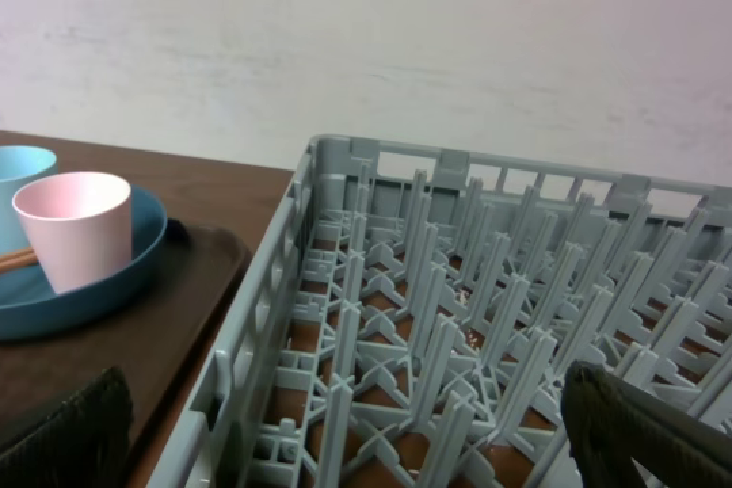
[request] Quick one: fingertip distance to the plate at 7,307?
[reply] ~0.264 meters
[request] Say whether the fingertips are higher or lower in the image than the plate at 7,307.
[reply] lower
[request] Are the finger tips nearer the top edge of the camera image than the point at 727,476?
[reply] yes
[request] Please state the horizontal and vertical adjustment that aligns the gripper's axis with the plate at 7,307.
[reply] 0.202 meters to the left / 0.075 meters down
